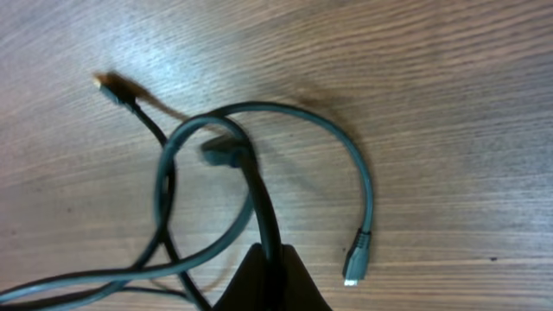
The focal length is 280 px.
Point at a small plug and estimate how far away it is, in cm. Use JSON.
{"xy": [354, 272], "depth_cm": 20.2}
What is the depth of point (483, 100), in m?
0.14
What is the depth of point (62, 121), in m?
0.23
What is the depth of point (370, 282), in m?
0.21
